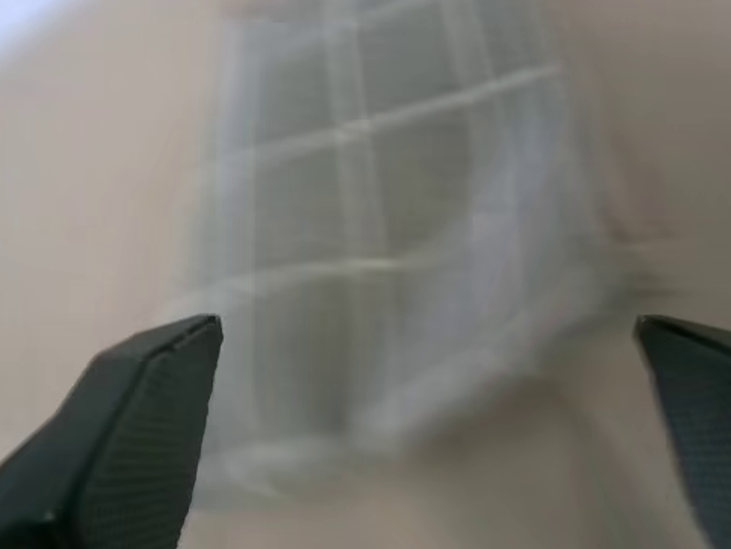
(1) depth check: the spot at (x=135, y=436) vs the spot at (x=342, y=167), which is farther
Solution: the spot at (x=342, y=167)
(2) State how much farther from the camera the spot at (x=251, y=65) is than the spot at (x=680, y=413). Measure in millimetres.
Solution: about 144 mm
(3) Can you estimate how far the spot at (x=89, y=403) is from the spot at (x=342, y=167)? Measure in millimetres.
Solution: about 121 mm
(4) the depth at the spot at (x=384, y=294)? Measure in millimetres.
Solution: about 140 mm
